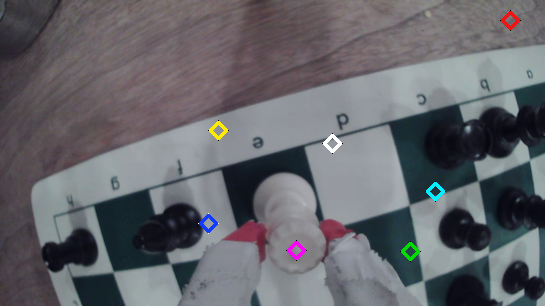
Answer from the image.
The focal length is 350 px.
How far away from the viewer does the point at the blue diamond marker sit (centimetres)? 15.4
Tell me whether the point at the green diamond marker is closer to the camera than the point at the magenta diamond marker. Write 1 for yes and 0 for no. 0
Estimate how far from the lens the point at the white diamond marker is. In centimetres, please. 15.0
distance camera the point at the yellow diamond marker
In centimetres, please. 15.4
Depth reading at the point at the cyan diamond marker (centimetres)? 14.5
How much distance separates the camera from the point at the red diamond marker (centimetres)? 14.3
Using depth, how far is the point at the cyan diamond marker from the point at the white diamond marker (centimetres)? 5.2
